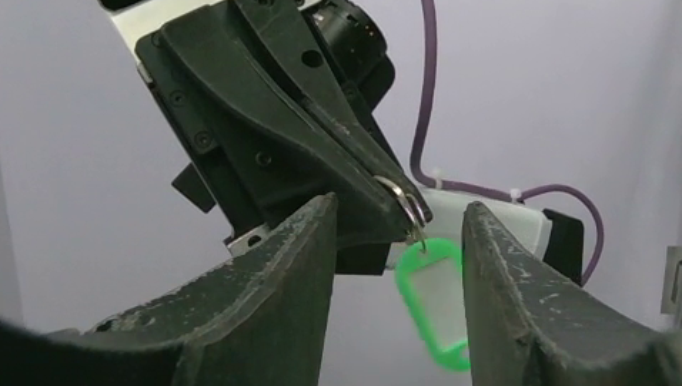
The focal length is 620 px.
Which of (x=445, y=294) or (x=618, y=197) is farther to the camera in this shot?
(x=618, y=197)

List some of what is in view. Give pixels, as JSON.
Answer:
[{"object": "keyring", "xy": [403, 200]}]

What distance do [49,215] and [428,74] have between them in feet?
2.031

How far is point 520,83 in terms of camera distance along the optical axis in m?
0.811

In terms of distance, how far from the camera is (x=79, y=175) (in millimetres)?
973

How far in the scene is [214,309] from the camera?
0.085 meters

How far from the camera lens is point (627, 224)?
84.0cm

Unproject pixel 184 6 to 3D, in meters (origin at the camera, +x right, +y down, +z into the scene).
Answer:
(-0.062, -0.076, 0.253)

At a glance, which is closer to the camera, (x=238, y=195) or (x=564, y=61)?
(x=238, y=195)

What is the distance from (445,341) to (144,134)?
823 mm

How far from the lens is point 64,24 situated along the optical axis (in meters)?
0.901

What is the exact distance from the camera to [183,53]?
8.96 inches

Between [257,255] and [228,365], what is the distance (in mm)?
38

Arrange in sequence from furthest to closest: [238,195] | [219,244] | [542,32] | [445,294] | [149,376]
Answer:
[219,244] > [542,32] > [238,195] > [445,294] > [149,376]

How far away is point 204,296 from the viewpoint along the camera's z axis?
91mm

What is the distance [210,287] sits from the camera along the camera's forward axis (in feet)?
0.314

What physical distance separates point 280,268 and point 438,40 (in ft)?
2.498

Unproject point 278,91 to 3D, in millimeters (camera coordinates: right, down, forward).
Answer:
(-21, -36, 220)
